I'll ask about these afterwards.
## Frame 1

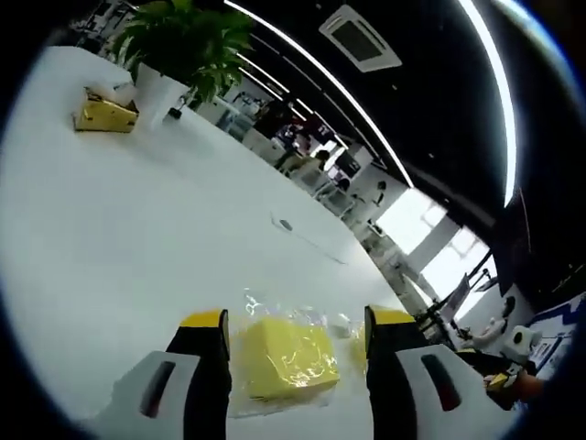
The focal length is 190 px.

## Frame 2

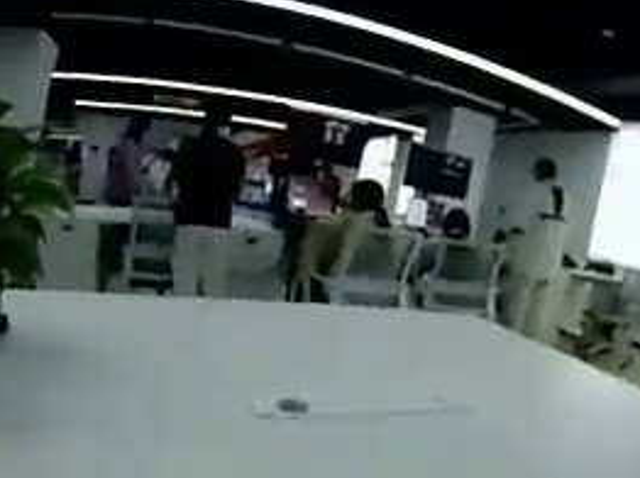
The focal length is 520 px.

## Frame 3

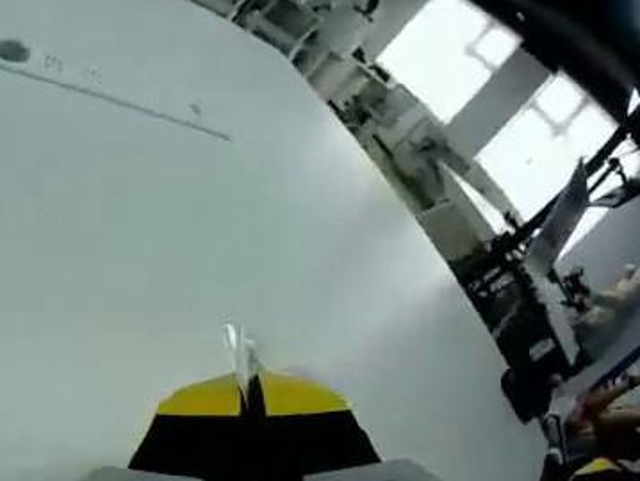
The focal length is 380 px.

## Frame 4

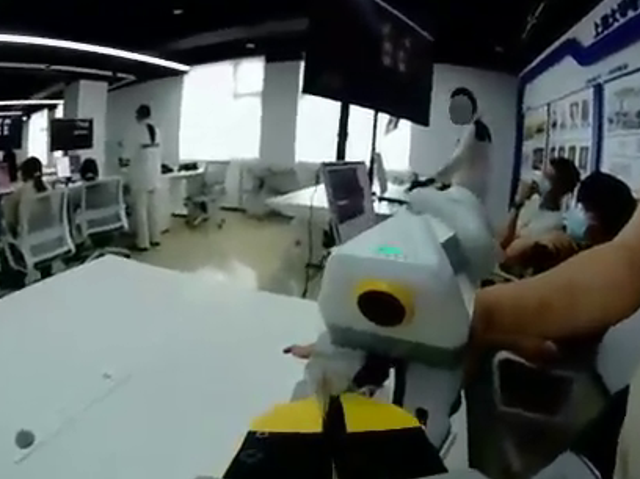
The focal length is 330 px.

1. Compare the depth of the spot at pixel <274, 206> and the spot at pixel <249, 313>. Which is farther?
the spot at pixel <274, 206>
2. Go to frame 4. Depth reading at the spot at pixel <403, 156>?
452.9 centimeters
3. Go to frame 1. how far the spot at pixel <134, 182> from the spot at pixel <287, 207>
45.8 centimeters
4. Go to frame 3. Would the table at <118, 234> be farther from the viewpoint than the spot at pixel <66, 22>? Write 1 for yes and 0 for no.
0
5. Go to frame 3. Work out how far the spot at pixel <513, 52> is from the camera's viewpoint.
422.6 centimeters
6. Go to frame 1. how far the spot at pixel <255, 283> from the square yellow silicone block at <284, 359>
12.6 centimeters
